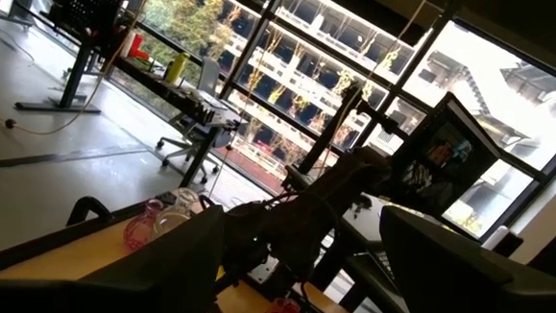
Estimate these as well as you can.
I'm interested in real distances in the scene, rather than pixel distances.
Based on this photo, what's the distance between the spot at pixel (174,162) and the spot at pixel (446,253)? 2.90 metres.
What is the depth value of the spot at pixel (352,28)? 3.12 metres.
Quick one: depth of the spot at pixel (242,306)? 0.64 metres.
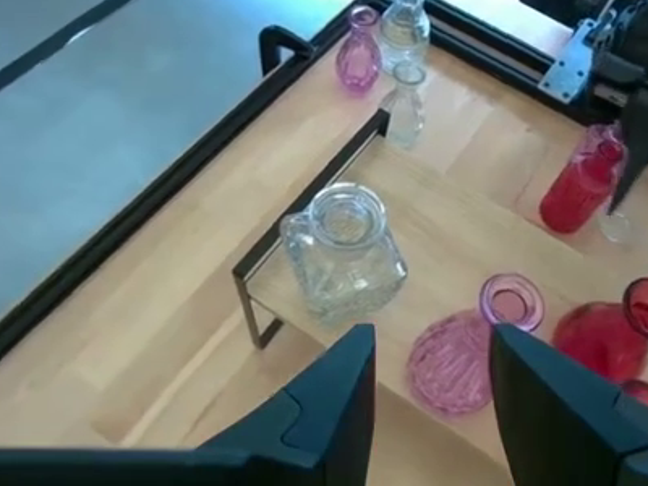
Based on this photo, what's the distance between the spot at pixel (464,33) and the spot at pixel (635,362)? 0.61 metres.
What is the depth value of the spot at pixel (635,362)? 0.31 metres.
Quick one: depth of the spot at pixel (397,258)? 0.33 metres.
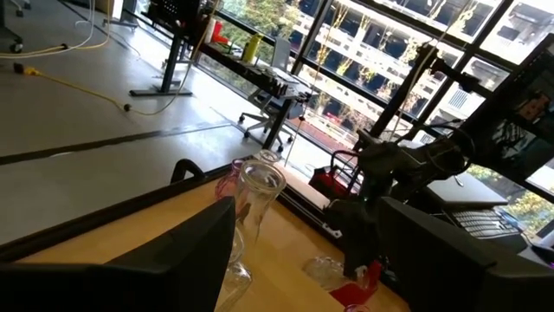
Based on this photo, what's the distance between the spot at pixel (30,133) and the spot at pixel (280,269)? 1.88 metres.
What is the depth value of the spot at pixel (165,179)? 1.81 metres.
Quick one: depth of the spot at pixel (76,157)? 1.65 metres.
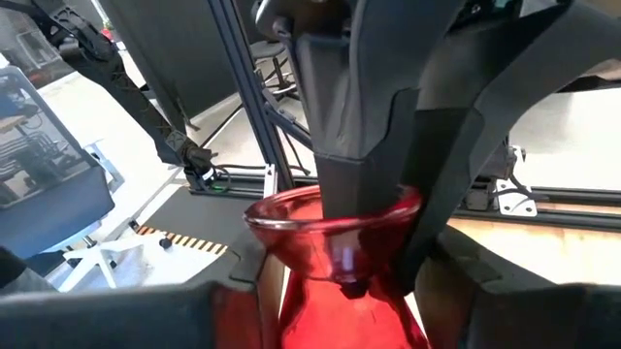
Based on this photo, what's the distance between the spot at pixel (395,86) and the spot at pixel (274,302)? 0.06 metres.
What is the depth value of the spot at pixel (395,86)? 0.06 metres.
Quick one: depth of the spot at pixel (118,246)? 1.55 metres.
